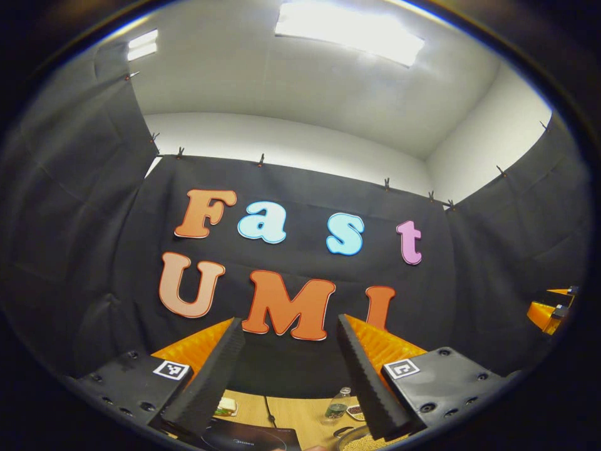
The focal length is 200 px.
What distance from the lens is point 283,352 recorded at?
0.609m

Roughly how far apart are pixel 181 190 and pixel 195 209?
17.3cm

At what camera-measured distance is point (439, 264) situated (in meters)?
0.800

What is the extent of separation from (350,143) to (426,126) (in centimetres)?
109.7

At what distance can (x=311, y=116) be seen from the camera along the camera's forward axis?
2257 mm

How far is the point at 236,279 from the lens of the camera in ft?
2.282

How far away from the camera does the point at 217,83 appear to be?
176.3 centimetres

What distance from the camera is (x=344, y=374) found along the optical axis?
1.914ft

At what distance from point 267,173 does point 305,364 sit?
102.3 cm

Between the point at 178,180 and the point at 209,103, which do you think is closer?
the point at 178,180

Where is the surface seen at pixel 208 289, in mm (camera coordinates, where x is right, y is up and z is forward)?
(-344, -273, 660)

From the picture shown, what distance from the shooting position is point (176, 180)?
0.917m

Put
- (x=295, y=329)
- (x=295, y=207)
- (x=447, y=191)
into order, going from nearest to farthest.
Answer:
(x=295, y=329)
(x=295, y=207)
(x=447, y=191)

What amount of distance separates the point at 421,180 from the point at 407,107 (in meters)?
1.123

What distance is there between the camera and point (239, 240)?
782 mm

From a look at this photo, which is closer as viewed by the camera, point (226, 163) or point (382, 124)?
point (226, 163)

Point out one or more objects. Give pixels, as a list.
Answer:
- dark induction cooktop (249, 438)
- small bottle (337, 407)

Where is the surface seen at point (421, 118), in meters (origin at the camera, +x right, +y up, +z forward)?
(1.523, 1.484, 1.796)
